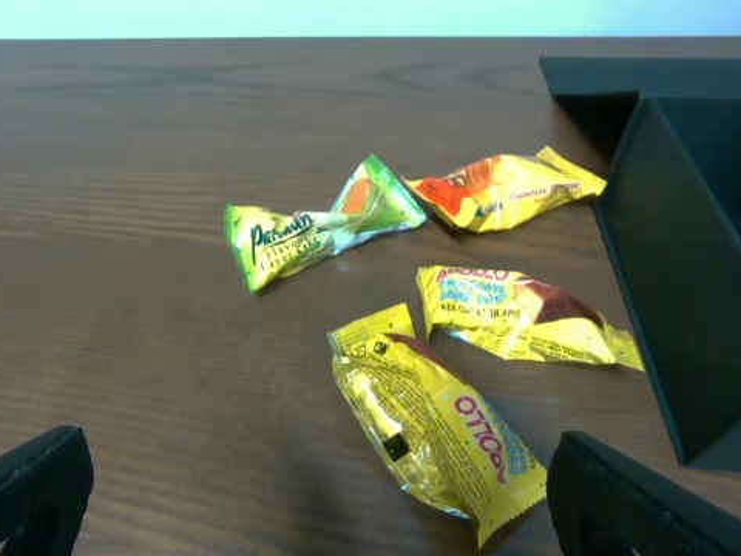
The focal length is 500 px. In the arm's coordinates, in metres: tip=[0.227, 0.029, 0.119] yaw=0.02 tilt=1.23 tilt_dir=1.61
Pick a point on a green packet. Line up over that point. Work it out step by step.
Green packet: at (278, 241)
Where the gripper would land: below the image
Gap right in the image: about -0.026 m
Gap up in the image: about 0.178 m
Image right, in the arm's axes = (cos(yaw), sin(yaw)) = (cos(0.02), sin(0.02)) = (1.000, 0.020)
Image up, in the arm's axes = (-sin(yaw), cos(yaw)) = (-0.020, 1.000)
Move = gap right * image right + gap up * image up = -0.026 * (1.000, 0.020) + 0.178 * (-0.020, 1.000) = (-0.030, 0.177) m
Target = tip + move = (0.227, 0.029) + (-0.030, 0.177) = (0.197, 0.206) m
Distance to move = sqrt((-0.030)^2 + 0.177^2) = 0.180 m
Lined up before moving (within 0.02 m)? 0.180 >= 0.02, so no
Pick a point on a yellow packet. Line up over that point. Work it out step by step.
Yellow packet: at (463, 465)
Where the gripper would land: below the image
Gap right in the image: about 0.054 m
Gap up in the image: about 0.043 m
Image right, in the arm's axes = (cos(yaw), sin(yaw)) = (cos(0.02), sin(0.02)) = (1.000, 0.020)
Image up, in the arm's axes = (-sin(yaw), cos(yaw)) = (-0.020, 1.000)
Move = gap right * image right + gap up * image up = 0.054 * (1.000, 0.020) + 0.043 * (-0.020, 1.000) = (0.053, 0.044) m
Target = tip + move = (0.227, 0.029) + (0.053, 0.044) = (0.280, 0.073) m
Distance to move = sqrt(0.053^2 + 0.044^2) = 0.069 m
Lined up before moving (within 0.02 m)? 0.069 >= 0.02, so no
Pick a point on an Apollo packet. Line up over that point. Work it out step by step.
Apollo packet: at (502, 190)
Where the gripper would land: below the image
Gap right in the image: about 0.111 m
Gap up in the image: about 0.215 m
Image right, in the arm's axes = (cos(yaw), sin(yaw)) = (cos(0.02), sin(0.02)) = (1.000, 0.020)
Image up, in the arm's axes = (-sin(yaw), cos(yaw)) = (-0.020, 1.000)
Move = gap right * image right + gap up * image up = 0.111 * (1.000, 0.020) + 0.215 * (-0.020, 1.000) = (0.107, 0.217) m
Target = tip + move = (0.227, 0.029) + (0.107, 0.217) = (0.334, 0.246) m
Distance to move = sqrt(0.107^2 + 0.217^2) = 0.242 m
Lined up before moving (within 0.02 m)? 0.242 >= 0.02, so no
